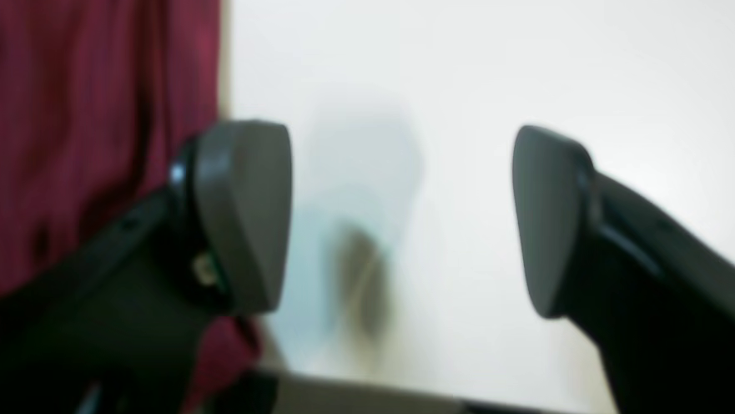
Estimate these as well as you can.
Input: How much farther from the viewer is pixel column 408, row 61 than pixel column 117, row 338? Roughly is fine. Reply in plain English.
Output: About 9 centimeters further away.
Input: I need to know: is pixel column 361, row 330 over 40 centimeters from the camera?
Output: No.
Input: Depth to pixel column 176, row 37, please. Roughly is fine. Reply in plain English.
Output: Around 15 centimeters.
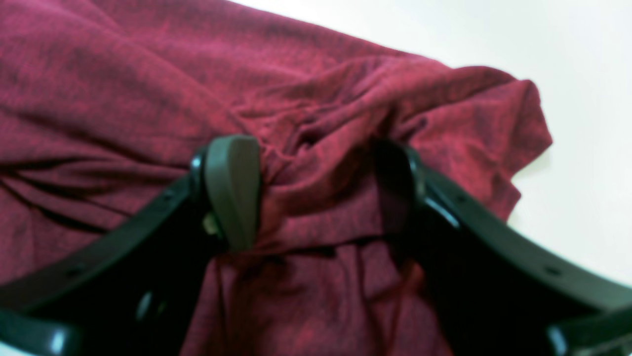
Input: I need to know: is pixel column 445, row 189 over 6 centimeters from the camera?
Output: Yes.
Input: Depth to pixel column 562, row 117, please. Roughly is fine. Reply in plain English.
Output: Around 14 centimeters.
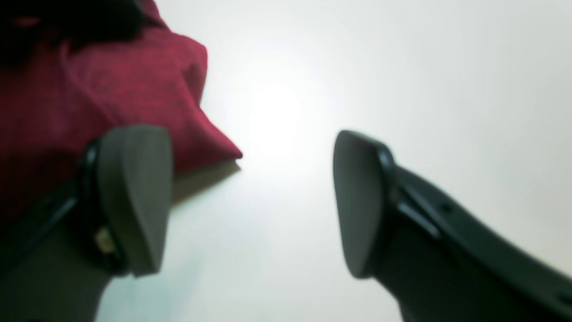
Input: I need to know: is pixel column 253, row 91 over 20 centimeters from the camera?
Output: Yes.
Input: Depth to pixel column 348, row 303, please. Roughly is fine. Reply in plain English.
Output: Around 18 centimeters.
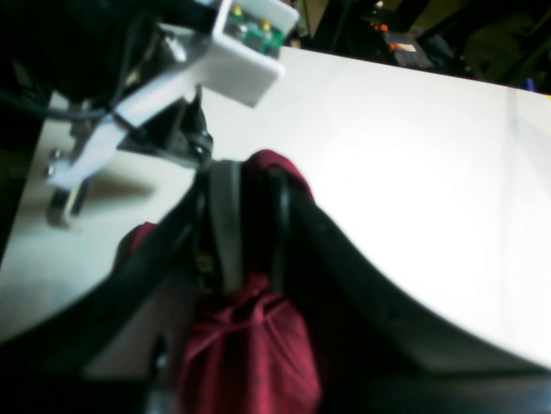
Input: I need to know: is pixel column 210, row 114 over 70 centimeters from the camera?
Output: No.
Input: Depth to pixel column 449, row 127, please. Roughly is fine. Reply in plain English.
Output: Around 48 centimeters.
